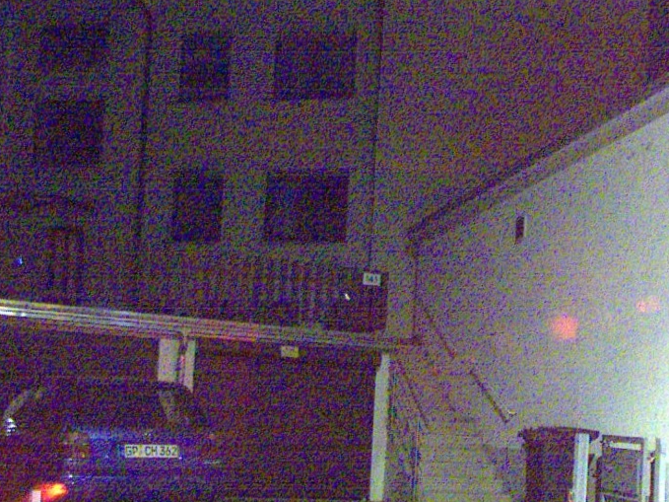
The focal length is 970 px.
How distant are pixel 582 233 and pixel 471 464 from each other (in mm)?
3542

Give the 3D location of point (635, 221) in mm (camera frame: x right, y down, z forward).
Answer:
(2993, -274, 9698)

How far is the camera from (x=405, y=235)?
1765 centimetres

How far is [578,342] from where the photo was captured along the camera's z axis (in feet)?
34.5

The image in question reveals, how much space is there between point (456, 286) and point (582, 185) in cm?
399

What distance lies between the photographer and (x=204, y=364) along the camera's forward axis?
12921 mm

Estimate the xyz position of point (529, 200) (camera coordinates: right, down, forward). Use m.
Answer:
(2.45, -0.58, 12.28)

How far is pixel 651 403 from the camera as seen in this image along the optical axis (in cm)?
900

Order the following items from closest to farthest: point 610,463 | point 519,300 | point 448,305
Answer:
1. point 610,463
2. point 519,300
3. point 448,305

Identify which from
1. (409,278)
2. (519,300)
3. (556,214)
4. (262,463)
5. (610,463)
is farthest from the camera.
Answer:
(409,278)

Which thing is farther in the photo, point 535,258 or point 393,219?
point 393,219

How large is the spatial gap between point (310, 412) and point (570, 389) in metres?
4.08

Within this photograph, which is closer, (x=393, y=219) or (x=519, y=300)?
(x=519, y=300)

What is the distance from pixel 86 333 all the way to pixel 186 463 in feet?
15.5

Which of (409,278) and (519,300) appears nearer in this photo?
(519,300)

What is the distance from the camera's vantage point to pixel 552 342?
11199 millimetres

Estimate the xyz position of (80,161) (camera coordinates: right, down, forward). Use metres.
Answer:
(-5.01, -1.66, 19.75)

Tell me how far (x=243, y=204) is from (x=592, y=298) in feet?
32.4

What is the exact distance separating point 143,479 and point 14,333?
500cm

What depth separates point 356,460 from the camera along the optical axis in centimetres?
1353

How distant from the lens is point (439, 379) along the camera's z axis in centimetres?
1493

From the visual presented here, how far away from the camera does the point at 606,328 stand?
32.9 feet

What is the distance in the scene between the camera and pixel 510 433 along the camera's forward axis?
477 inches
